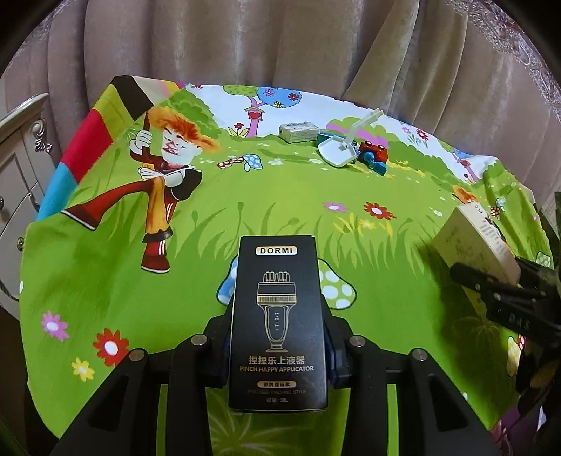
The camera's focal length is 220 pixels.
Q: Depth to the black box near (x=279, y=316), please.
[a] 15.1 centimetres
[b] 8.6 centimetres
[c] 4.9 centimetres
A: [b] 8.6 centimetres
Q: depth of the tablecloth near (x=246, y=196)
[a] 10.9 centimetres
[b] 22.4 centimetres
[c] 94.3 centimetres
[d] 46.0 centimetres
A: [b] 22.4 centimetres
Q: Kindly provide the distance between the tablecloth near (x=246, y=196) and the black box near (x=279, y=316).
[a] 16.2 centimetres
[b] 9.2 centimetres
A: [a] 16.2 centimetres
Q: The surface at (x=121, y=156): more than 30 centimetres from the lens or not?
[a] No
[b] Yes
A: [a] No
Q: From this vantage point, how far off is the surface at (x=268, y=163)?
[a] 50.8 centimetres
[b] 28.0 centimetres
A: [b] 28.0 centimetres
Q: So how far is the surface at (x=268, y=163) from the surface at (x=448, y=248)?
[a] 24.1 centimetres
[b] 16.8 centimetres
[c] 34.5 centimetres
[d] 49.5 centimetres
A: [a] 24.1 centimetres
